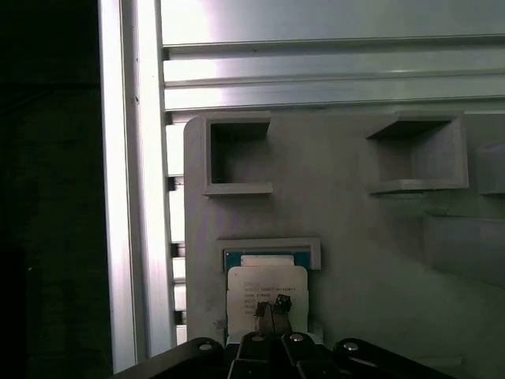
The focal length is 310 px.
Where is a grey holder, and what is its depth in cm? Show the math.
Location: (421, 148)
Opposite edges: (377, 154), (466, 149)
Apparent span = √((466 - 377)² + (154 - 149)²) = 89 px
True span ≈ 4.7 cm
Depth = focal length · true span / apparent span = 310 · 4.7 / 89 = 16.4 cm
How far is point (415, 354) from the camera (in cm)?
18.3
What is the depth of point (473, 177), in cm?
18.8
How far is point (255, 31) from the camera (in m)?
0.194
